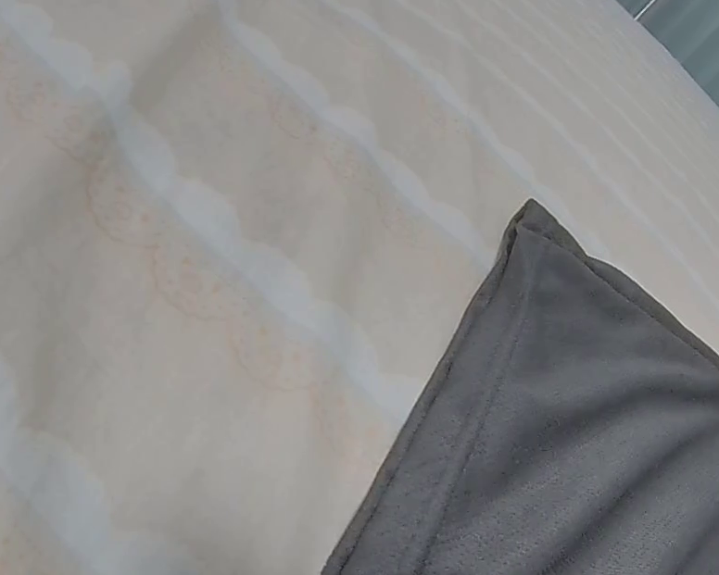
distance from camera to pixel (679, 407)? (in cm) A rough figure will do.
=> 18 cm.
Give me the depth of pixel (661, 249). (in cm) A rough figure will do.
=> 27 cm.
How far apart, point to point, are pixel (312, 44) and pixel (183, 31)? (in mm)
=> 60 mm.
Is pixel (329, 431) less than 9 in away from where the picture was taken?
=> Yes.
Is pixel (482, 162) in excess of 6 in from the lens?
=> Yes.
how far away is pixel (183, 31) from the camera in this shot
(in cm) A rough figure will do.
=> 19 cm.
